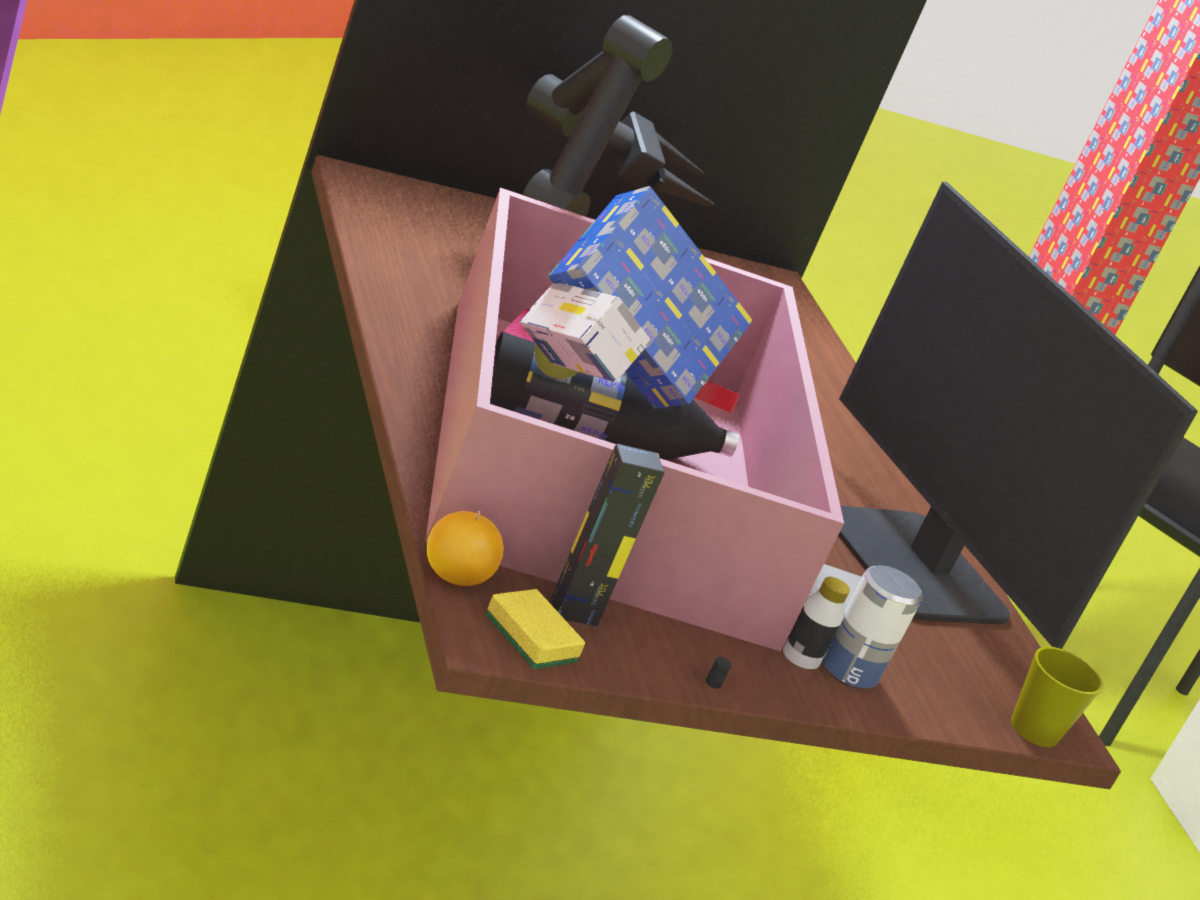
The depth at the cap seen at (718, 672) is 2.0 m.
From the viewpoint, the surface at (15, 329) is farther than the box seen at (585, 331) by approximately 1.6 m.
Of the two, the surface at (498, 7) and the bottle seen at (817, 624), the farther is the surface at (498, 7).
The depth at the surface at (843, 362) is 2.9 m.
Relative to the camera, the surface at (550, 579) sits at a depth of 2.1 m.
Seen from the camera, of the surface at (691, 621) and the surface at (578, 149) the further one is the surface at (578, 149).
Straight-line distance, the box seen at (585, 331) to the bottle seen at (817, 624): 0.4 m.
From the lens, the surface at (286, 457) is about 3.1 m away.
